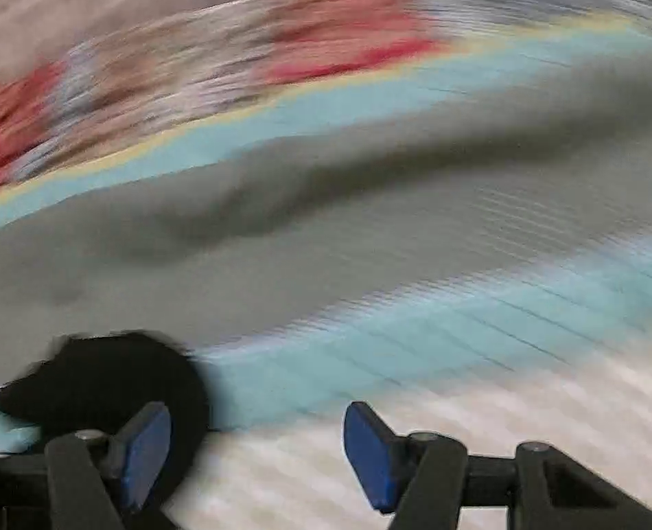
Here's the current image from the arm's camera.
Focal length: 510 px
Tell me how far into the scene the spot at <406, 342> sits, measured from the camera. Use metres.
0.343 metres
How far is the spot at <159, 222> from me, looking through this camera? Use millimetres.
515 millimetres
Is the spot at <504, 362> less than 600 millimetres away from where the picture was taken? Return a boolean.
True
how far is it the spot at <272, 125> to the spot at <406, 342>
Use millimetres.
276 millimetres
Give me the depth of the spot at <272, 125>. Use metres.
0.507 metres
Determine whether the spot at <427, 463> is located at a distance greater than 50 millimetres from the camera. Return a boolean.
True
